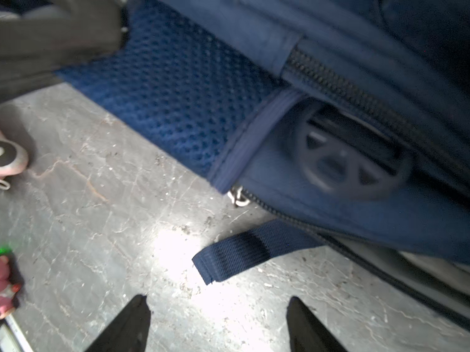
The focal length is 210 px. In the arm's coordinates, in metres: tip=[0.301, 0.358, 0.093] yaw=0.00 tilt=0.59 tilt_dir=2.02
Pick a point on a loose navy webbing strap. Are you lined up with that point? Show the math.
Loose navy webbing strap: at (250, 248)
Where the gripper would land: (242, 259)
Error right in the image ≈ 0.007 m
Error up in the image ≈ 0.008 m
Image right, in the arm's axes = (cos(yaw), sin(yaw)) = (cos(0.00), sin(0.00)) = (1.000, 0.000)
Image up, in the arm's axes = (-sin(yaw), cos(yaw)) = (0.000, 1.000)
Move = error right · image right + error up · image up = 0.007 · (1.000, 0.000) + 0.008 · (0.000, 1.000) = (0.007, 0.008) m
Goal = tip + move = (0.301, 0.358) + (0.007, 0.008) = (0.308, 0.366) m
Distance to move = √(0.007² + 0.008²) = 0.011 m
Lined up (within 0.02 m)? 0.011 < 0.02, so yes
